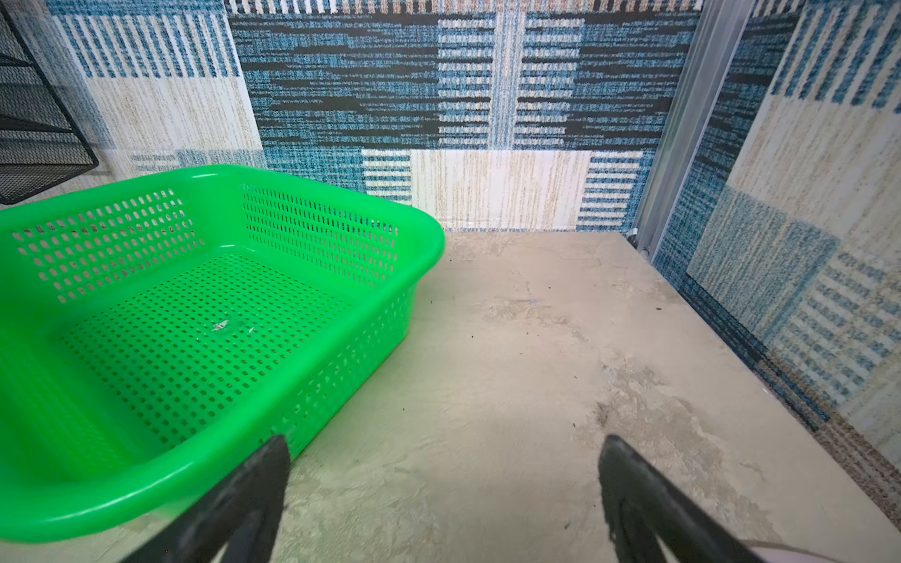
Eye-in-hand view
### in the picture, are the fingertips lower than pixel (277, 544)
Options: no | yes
no

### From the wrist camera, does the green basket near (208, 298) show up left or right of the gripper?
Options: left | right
left

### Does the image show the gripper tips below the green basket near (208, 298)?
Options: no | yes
yes

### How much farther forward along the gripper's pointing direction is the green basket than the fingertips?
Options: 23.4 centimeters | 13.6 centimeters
23.4 centimeters

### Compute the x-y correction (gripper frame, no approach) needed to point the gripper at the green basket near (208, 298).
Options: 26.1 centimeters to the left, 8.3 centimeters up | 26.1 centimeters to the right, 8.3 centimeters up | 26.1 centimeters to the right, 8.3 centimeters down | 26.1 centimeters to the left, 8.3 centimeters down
26.1 centimeters to the left, 8.3 centimeters down

